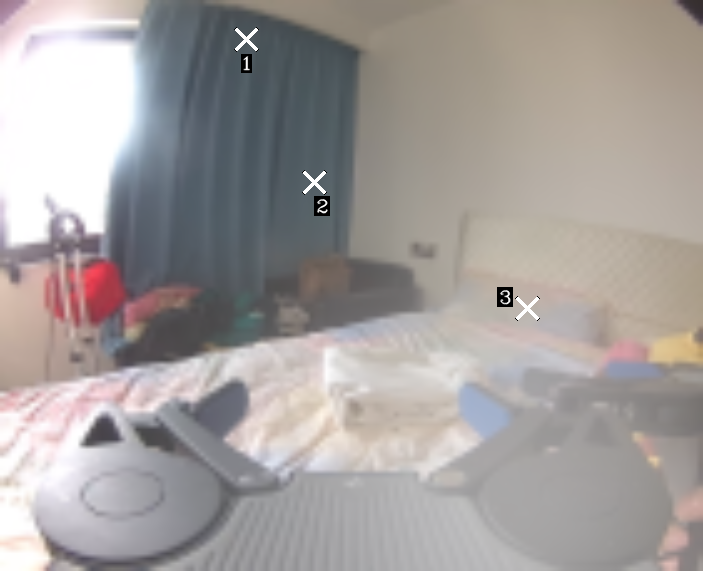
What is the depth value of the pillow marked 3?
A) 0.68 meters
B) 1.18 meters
B
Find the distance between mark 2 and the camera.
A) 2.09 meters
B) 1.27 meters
A
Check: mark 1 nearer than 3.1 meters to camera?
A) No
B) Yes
B
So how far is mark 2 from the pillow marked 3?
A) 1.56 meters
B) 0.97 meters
A
